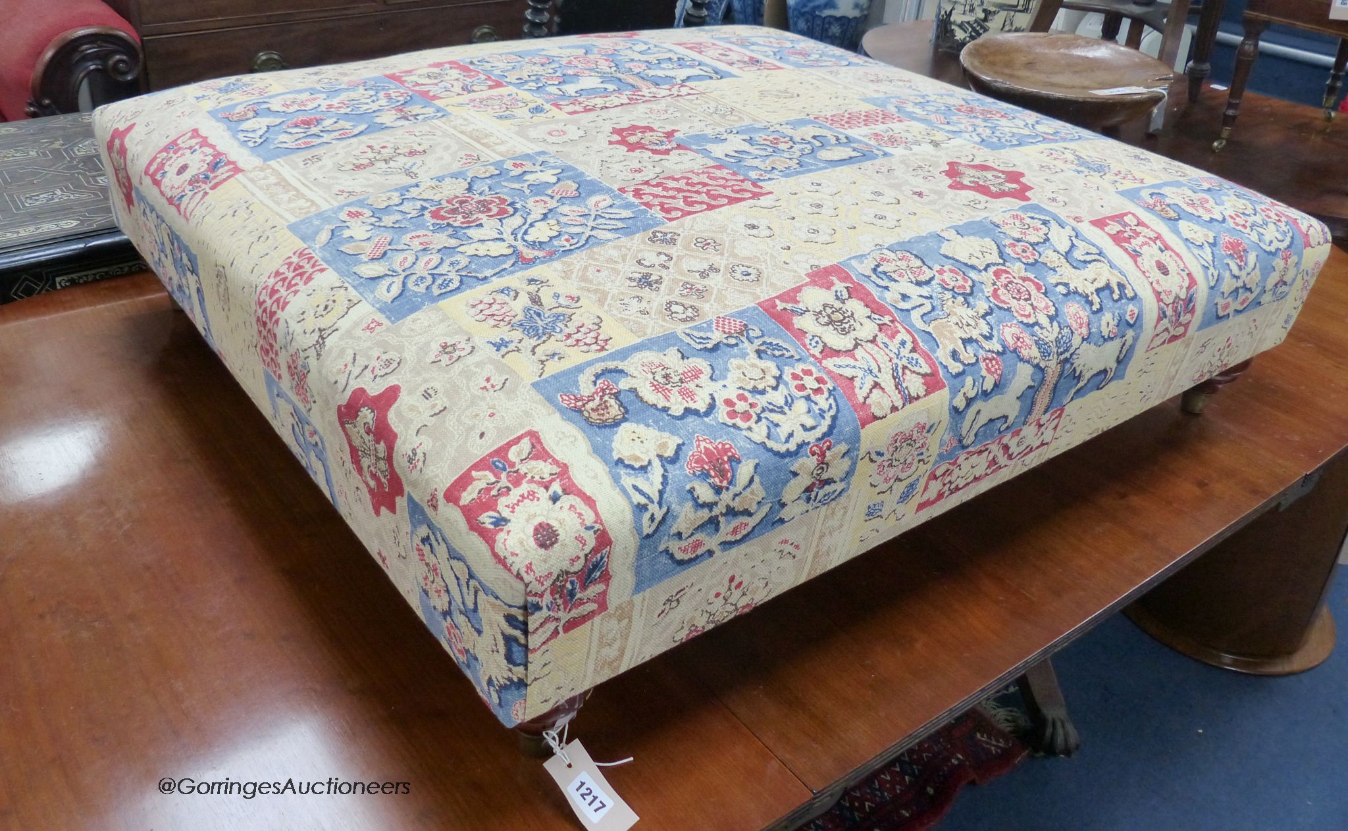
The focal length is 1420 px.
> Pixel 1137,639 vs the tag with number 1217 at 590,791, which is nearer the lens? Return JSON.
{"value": "tag with number 1217 at 590,791"}
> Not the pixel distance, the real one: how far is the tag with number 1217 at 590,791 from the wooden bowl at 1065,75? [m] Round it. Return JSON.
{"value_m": 1.6}
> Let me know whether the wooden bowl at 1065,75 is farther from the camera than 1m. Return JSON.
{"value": true}
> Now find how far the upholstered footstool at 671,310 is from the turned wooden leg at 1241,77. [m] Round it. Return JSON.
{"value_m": 1.9}
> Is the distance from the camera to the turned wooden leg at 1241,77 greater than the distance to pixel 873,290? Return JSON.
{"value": true}
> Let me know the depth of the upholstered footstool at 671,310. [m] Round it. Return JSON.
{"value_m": 1.2}
